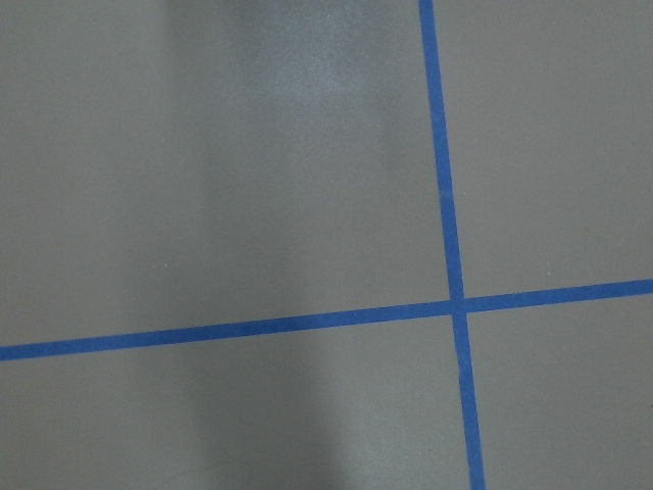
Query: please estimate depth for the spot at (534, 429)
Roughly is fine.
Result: 13 inches
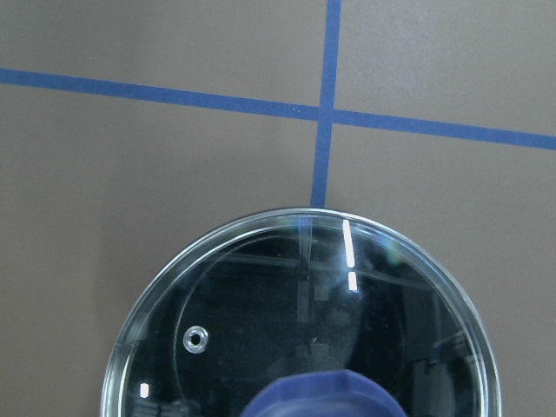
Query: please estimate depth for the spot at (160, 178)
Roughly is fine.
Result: 11 inches
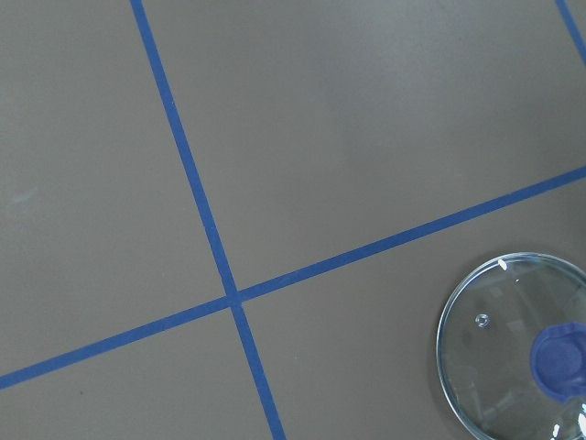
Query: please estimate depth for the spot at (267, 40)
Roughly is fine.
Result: 17 inches
